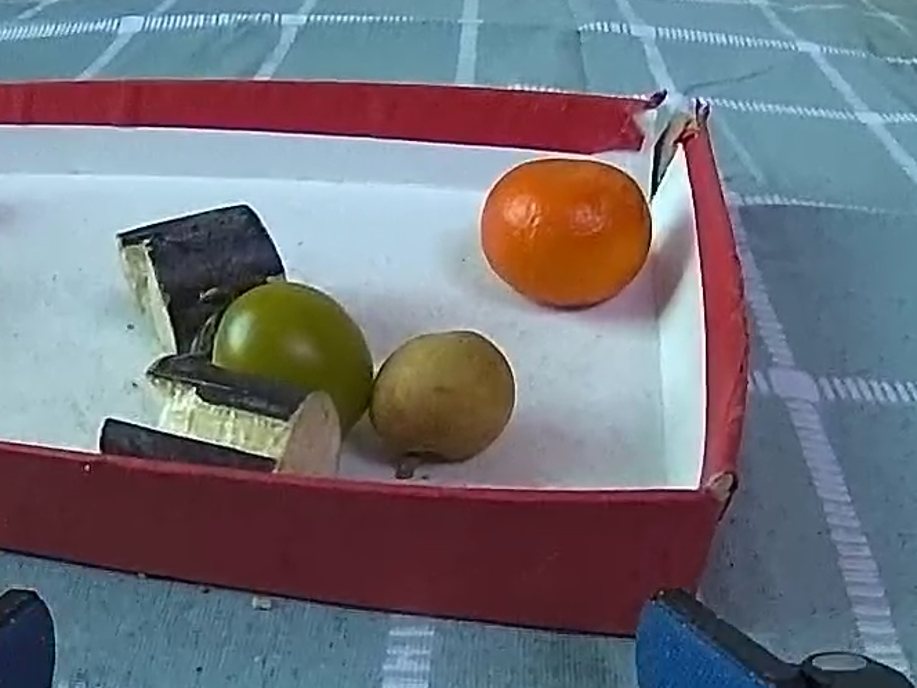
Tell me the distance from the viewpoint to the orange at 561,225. Depth: 25.9 centimeters.
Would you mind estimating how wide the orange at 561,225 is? roughly 4.5 centimeters
